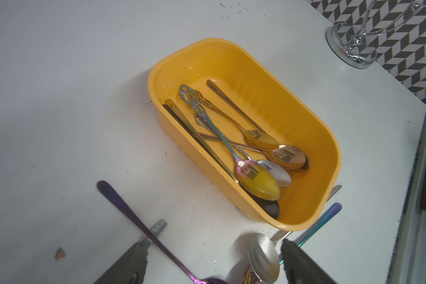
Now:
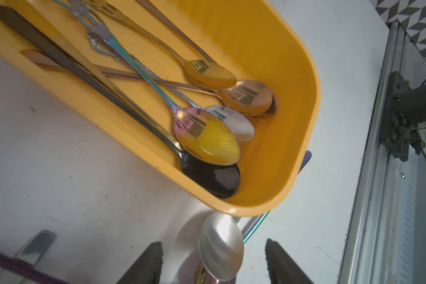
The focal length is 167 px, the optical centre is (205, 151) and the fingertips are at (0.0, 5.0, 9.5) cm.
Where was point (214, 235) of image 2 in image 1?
[258, 247]
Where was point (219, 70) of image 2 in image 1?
[267, 137]
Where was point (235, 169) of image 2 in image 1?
[276, 205]
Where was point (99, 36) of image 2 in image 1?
[201, 117]
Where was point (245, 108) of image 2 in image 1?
[285, 163]
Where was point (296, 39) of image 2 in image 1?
[320, 122]
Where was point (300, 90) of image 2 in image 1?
[325, 155]
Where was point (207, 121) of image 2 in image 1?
[259, 170]
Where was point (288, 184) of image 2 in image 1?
[312, 216]
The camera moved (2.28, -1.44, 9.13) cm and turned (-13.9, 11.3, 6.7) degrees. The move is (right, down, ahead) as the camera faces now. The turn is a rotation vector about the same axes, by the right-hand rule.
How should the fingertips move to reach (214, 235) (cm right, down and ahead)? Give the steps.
In image 1: (258, 247)
Lens distortion: small, but non-square pixels can throw off triangulation
Estimated depth: about 13.4 cm
Right of the camera: about 0.6 cm
Down from the camera: about 6.3 cm
From the fingertips = (right, down, depth) - fingertips = (0.6, 6.3, 13.4) - (0.0, 5.0, 9.5) = (0.6, 1.3, 3.9) cm
Between the fingers? no
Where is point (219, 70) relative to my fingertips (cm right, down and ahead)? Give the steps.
In image 1: (267, 137)
Lens distortion: small, but non-square pixels can throw off triangulation
Estimated depth: about 17.1 cm
Right of the camera: about 1.4 cm
Down from the camera: about -7.8 cm
From the fingertips = (right, down, depth) - fingertips = (1.4, -7.8, 17.1) - (0.0, 5.0, 9.5) = (1.4, -12.8, 7.6) cm
Between the fingers? no
